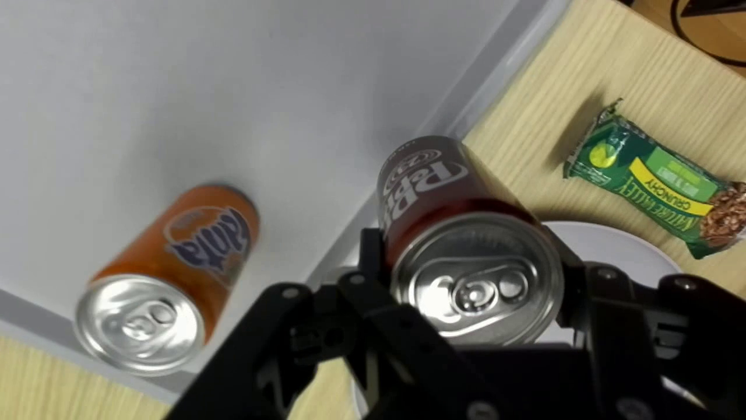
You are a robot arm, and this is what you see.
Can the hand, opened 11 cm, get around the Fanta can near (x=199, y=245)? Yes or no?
yes
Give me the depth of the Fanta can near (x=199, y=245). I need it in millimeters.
203 mm
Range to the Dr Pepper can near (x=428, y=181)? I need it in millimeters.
160 mm
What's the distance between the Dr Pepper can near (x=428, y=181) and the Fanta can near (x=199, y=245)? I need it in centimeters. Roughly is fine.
12 cm
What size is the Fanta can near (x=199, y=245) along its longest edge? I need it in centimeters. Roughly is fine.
11 cm
